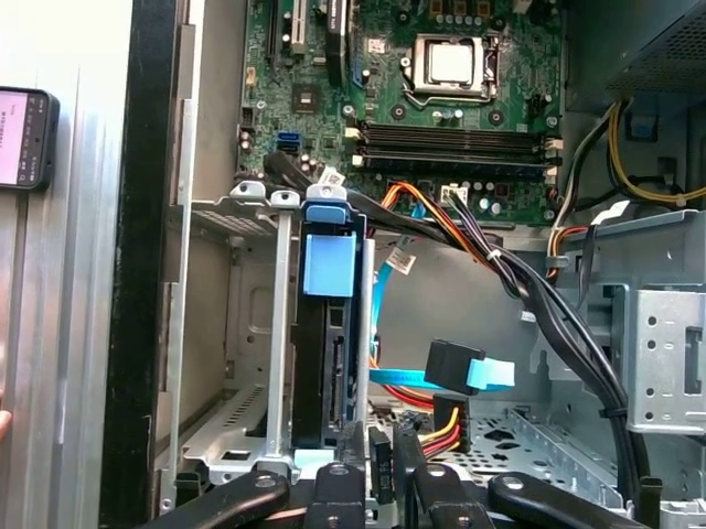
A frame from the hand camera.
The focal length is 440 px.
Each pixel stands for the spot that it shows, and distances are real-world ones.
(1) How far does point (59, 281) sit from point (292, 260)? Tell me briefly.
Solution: About 25.4 cm.
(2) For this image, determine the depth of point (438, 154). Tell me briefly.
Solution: 32.9 cm from the camera.
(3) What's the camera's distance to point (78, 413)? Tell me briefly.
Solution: I'd estimate 34.3 cm.
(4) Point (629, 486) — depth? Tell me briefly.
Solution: I'd say 20.2 cm.
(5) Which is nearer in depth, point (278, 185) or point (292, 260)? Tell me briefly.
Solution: Point (292, 260) is nearer the lens.
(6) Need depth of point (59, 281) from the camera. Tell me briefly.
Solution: 34.4 cm from the camera.
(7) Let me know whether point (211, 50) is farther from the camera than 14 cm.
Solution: Yes.
